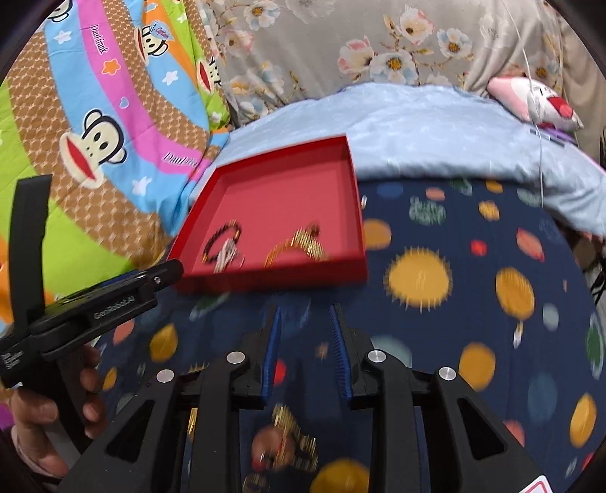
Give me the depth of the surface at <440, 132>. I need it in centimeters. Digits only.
42.2
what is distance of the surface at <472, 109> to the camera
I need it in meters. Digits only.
0.578
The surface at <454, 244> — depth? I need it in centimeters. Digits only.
22.7
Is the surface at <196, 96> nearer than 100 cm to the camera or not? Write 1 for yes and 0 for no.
1
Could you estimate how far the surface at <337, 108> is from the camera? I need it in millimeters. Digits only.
805
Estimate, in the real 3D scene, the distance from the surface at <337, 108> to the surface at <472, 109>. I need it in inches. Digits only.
21.4
